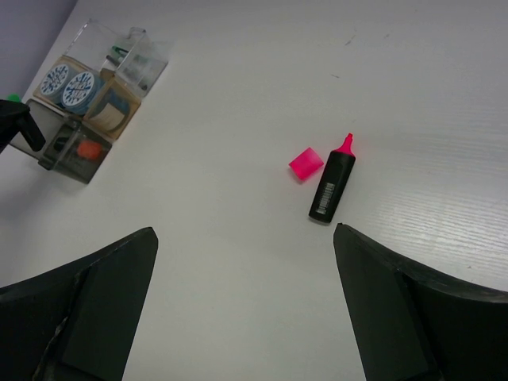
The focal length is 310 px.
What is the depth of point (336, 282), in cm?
29.3
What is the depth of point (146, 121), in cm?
47.4
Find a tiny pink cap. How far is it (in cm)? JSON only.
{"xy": [307, 162], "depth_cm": 33.7}
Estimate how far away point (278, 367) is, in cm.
28.5
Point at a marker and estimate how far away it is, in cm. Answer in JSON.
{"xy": [341, 159], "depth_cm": 31.9}
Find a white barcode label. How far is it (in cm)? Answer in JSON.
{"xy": [329, 188], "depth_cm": 31.6}
